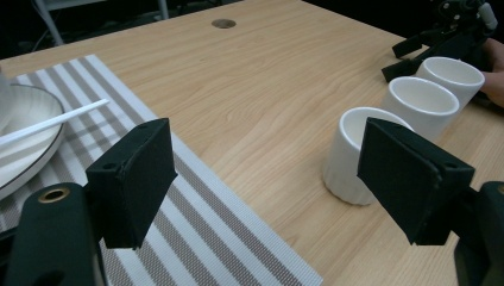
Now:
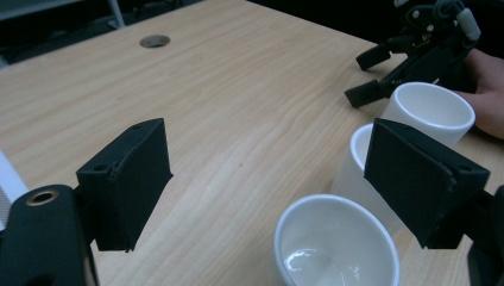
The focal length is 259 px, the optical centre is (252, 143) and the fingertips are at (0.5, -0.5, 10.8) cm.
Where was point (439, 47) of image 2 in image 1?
[463, 33]
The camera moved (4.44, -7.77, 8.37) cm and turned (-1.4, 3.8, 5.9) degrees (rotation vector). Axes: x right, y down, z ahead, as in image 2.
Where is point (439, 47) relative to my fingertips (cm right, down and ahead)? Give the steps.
In image 1: (463, 33)
Lens distortion: small
With the camera's turn undone = (463, 33) rotated by (1.4, -3.8, -5.9) degrees = (426, 11)
Parallax in y = 11 - 47 = -36 px
Pixels from centre = 11 - 143 = -132 px
Depth = (focal length · move down - pixels from centre · move ahead) / parallax = (259 · (-7.77) - (-132) · 8.37) / (-36) = (-2012.43 - (-1104.84)) / (-36) = -907.59 / (-36) = 25.2 cm
Right of the camera ≈ 18.4 cm
Down from the camera ≈ -9.5 cm
From the fingertips = (right, down, depth) - fingertips = (18.4, -9.5, 25.2) - (0.5, -0.5, 10.8) = (17.9, -9.0, 14.4) cm
Between the fingers? no
